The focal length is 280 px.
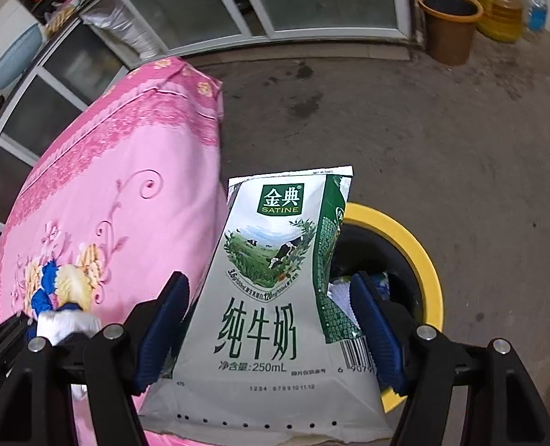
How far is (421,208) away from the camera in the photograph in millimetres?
762

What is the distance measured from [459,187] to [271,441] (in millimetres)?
892

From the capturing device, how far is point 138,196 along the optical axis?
40.2cm

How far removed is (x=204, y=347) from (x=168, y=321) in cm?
1.6

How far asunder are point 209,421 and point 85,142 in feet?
2.268

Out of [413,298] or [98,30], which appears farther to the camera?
[98,30]

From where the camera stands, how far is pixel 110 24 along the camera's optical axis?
1134 millimetres

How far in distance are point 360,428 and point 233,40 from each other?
4.797 feet

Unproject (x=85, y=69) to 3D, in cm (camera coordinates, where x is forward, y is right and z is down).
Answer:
(132.3, -122.8, -96.8)

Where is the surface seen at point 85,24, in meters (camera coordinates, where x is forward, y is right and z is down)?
(1.155, -1.214, -1.234)

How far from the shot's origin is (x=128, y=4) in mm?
1005

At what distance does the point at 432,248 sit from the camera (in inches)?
28.09

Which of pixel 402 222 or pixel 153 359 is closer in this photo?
pixel 153 359

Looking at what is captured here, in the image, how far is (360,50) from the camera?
100.4 centimetres

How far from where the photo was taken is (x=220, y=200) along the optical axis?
0.507 m

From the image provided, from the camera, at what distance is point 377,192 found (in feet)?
2.724

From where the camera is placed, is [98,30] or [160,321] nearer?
[160,321]

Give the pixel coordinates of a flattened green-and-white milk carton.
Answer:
(279, 298)
